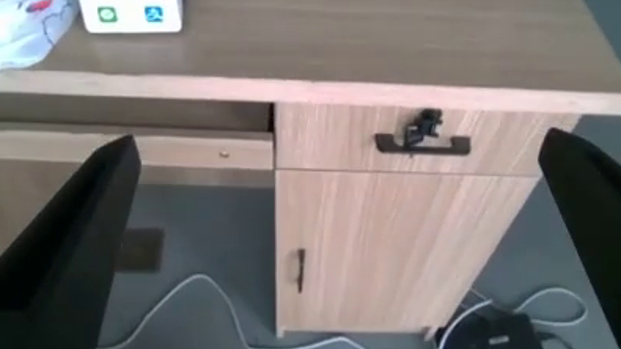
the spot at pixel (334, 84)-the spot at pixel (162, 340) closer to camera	The spot at pixel (334, 84)
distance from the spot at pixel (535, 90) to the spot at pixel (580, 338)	808 mm
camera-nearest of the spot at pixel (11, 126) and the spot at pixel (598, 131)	The spot at pixel (11, 126)
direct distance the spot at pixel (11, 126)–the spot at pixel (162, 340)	577 mm
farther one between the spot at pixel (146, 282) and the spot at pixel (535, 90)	The spot at pixel (146, 282)
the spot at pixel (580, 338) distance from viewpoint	1078 mm
